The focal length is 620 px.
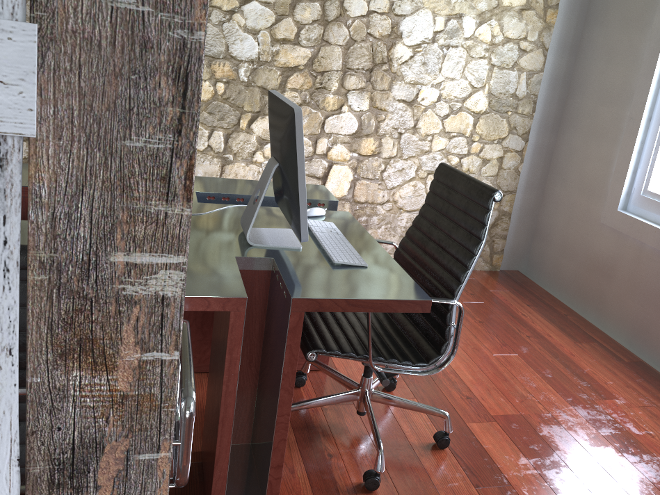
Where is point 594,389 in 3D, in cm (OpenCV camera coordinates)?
(126, 67, 296)

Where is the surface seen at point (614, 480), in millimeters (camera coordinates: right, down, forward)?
(1059, 863, 2337)

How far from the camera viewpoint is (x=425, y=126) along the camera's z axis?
3.87m

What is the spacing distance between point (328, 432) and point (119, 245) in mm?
1800

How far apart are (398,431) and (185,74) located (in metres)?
2.03

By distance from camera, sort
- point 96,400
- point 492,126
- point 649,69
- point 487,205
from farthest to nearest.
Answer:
point 492,126 > point 649,69 > point 487,205 > point 96,400

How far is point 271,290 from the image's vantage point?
1957 mm

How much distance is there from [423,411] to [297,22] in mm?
2259

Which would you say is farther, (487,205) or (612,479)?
(612,479)

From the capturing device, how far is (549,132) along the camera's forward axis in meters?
4.14

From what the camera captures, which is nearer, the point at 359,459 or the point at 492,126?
the point at 359,459

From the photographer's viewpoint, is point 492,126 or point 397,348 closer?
point 397,348

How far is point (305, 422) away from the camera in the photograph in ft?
7.92

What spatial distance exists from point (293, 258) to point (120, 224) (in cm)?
126

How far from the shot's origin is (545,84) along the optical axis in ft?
13.1

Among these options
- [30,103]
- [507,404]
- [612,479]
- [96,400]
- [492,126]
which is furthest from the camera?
[492,126]

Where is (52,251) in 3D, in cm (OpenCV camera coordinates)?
(-32, 0, 72)

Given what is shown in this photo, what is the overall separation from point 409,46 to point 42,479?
3.34 meters

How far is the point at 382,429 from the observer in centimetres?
243

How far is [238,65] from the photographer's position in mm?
3454

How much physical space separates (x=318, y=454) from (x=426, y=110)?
7.70ft

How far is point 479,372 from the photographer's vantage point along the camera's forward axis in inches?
117

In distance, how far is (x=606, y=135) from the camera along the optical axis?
3.71 m
